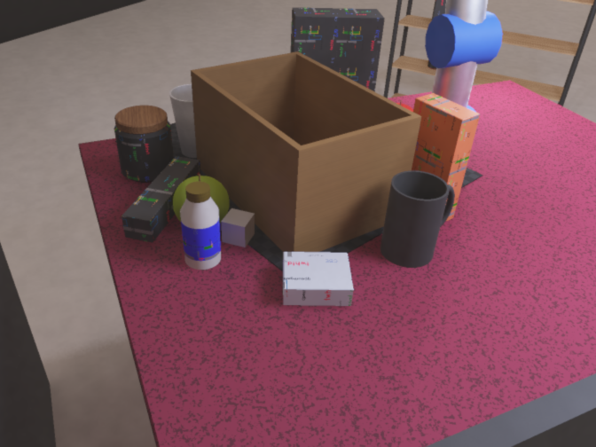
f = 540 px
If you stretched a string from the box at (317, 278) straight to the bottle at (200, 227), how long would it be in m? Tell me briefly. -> Roughly 0.159 m.
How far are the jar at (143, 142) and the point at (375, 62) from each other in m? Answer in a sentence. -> I'd say 0.432 m.
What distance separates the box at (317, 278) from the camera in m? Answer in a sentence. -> The camera is 0.664 m from the box at (317, 278).
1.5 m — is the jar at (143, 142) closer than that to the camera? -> Yes
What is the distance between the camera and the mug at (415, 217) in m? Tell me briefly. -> Close to 0.689 m.
